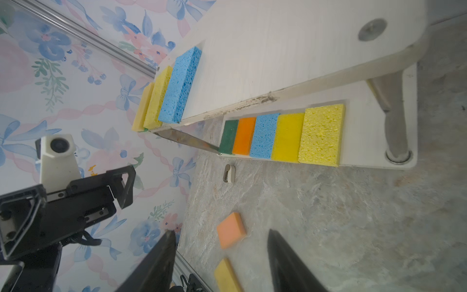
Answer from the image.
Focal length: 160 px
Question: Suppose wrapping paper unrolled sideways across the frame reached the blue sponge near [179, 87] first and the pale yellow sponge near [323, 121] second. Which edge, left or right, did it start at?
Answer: left

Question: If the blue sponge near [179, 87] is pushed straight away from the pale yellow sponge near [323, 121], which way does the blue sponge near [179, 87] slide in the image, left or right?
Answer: left

